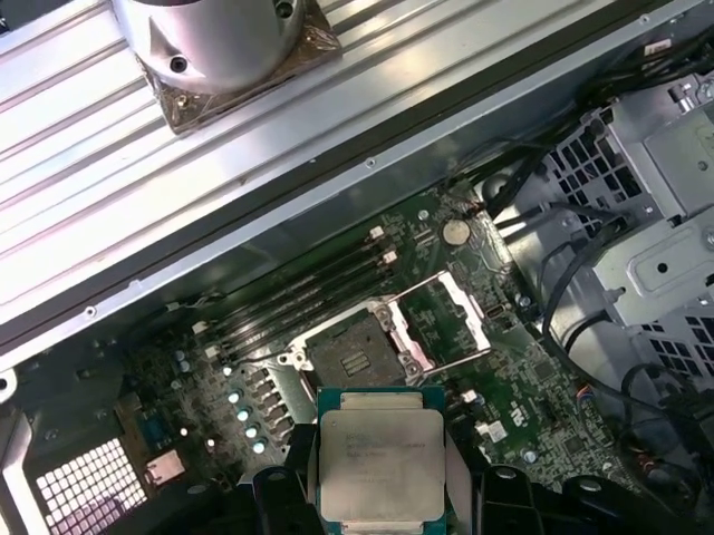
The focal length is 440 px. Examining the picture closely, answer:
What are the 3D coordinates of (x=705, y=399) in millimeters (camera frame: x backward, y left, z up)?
(-263, -211, -76)

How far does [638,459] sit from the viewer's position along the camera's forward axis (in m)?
0.319

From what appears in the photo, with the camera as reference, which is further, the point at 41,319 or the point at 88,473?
the point at 88,473

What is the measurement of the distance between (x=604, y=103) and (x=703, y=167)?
68mm

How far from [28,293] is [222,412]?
0.195 metres

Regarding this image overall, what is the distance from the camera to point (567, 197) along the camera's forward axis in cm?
34.4

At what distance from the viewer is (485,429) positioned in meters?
0.307

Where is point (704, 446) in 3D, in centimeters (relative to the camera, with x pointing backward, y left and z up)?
(-25.9, -20.7, -10.3)

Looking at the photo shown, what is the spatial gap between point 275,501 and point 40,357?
0.612 ft

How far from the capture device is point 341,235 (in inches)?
13.36

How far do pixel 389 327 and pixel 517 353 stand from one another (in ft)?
0.321

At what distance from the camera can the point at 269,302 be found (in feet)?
1.105

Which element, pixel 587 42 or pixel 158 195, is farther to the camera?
pixel 158 195

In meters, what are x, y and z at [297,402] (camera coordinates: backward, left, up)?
(-0.332, 0.043, -0.098)

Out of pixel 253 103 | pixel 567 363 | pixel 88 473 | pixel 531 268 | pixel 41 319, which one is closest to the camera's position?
pixel 41 319

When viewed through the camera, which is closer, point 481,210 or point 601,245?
point 601,245

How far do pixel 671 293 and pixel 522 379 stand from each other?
118 millimetres

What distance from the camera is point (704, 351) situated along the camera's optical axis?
28.3 centimetres

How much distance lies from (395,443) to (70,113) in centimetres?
39.4

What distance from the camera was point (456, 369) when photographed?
13.05 inches

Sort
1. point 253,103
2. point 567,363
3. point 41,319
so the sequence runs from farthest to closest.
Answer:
point 253,103, point 567,363, point 41,319

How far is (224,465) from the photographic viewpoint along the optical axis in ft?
1.080

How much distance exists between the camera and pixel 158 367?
33.7 cm
